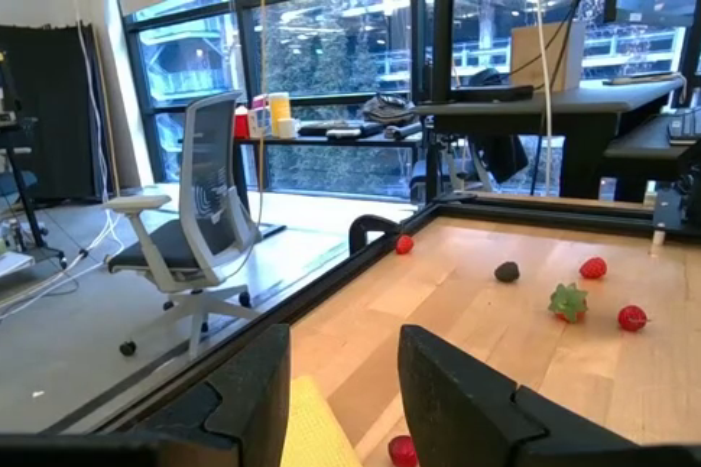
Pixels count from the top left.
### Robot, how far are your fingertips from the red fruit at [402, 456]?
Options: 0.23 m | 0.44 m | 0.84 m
0.23 m

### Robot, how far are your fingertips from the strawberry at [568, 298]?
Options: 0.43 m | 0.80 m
0.43 m

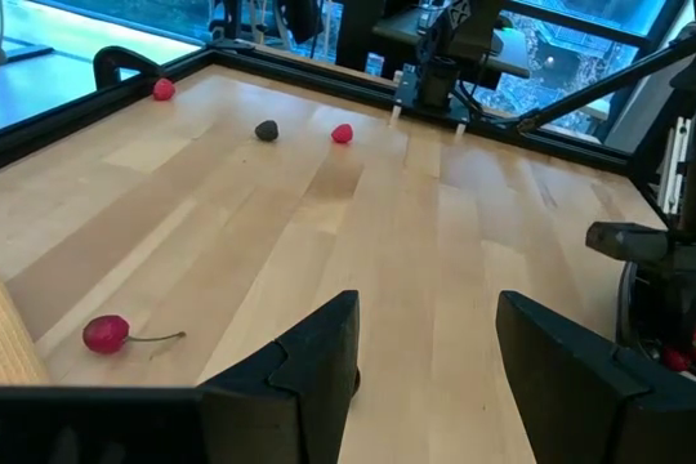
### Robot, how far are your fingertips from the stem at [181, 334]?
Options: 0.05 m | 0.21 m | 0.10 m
0.21 m

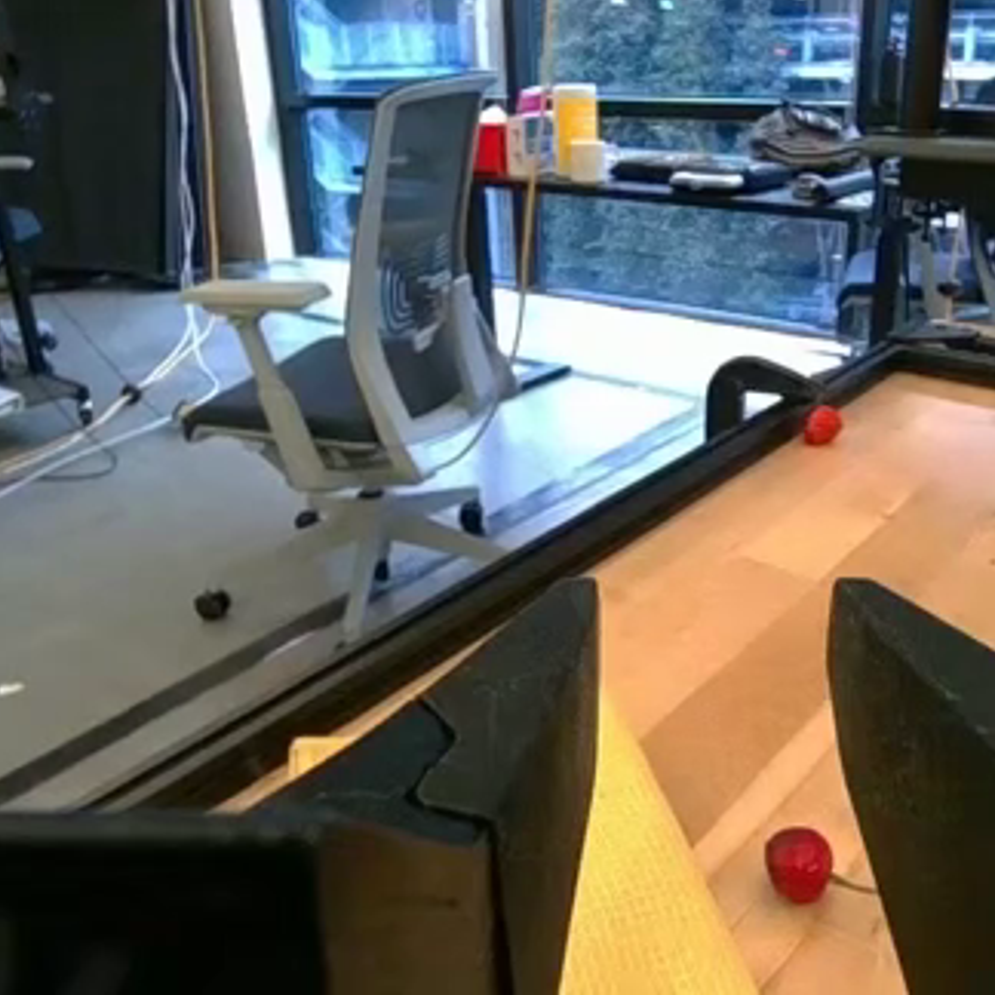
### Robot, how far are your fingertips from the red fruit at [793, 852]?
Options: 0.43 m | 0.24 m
0.24 m

